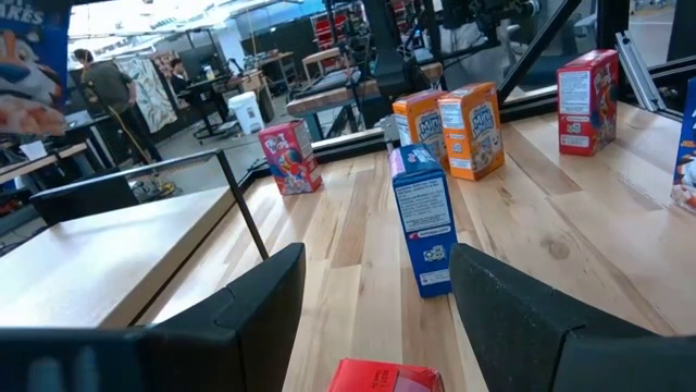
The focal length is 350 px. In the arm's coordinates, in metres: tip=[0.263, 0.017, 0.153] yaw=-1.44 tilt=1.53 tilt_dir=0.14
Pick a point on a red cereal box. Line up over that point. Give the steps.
Red cereal box: pixel (363, 376)
Spot straight below the gripper: (411, 357)
Error right in the picture ≈ -0.018 m
Error up in the picture ≈ -0.005 m
Picture right, in the arm's axes = (cos(yaw), sin(yaw)) = (cos(-1.44), sin(-1.44)) = (0.130, -0.991)
Picture up, in the arm's axes = (-sin(yaw), cos(yaw)) = (0.991, 0.130)
Move = error right × picture right + error up × picture up = -0.018 × (0.130, -0.991) + (-0.005) × (0.991, 0.130) = (-0.007, 0.017) m
New position = tip + move = (0.263, 0.017) + (-0.007, 0.017) = (0.256, 0.034) m
Length of the move = √((-0.007)² + 0.017²) = 0.018 m
Lined up to begin with (within 0.02 m)? 0.018 < 0.02, so yes
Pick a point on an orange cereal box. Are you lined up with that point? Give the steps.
Orange cereal box: pixel (470, 113)
Spot straight below the gripper: (411, 357)
Error right in the picture ≈ 0.138 m
Error up in the picture ≈ 0.385 m
Picture right, in the arm's axes = (cos(yaw), sin(yaw)) = (cos(-1.44), sin(-1.44)) = (0.130, -0.991)
Picture up, in the arm's axes = (-sin(yaw), cos(yaw)) = (0.991, 0.130)
Move = error right × picture right + error up × picture up = 0.138 × (0.130, -0.991) + 0.385 × (0.991, 0.130) = (0.399, -0.087) m
New position = tip + move = (0.263, 0.017) + (0.399, -0.087) = (0.662, -0.070) m
Length of the move = √(0.399² + (-0.087)²) = 0.408 m
Lined up (within 0.02 m)? 0.408 ≥ 0.02, so no
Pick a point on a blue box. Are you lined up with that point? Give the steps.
Blue box: pixel (419, 180)
Spot straight below the gripper: (411, 357)
Error right in the picture ≈ 0.032 m
Error up in the picture ≈ 0.165 m
Picture right, in the arm's axes = (cos(yaw), sin(yaw)) = (cos(-1.44), sin(-1.44)) = (0.130, -0.991)
Picture up, in the arm's axes = (-sin(yaw), cos(yaw)) = (0.991, 0.130)
Move = error right × picture right + error up × picture up = 0.032 × (0.130, -0.991) + 0.165 × (0.991, 0.130) = (0.168, -0.010) m
New position = tip + move = (0.263, 0.017) + (0.168, -0.010) = (0.431, 0.007) m
Length of the move = √(0.168² + (-0.010)²) = 0.168 m
Lined up (within 0.02 m)? 0.168 ≥ 0.02, so no
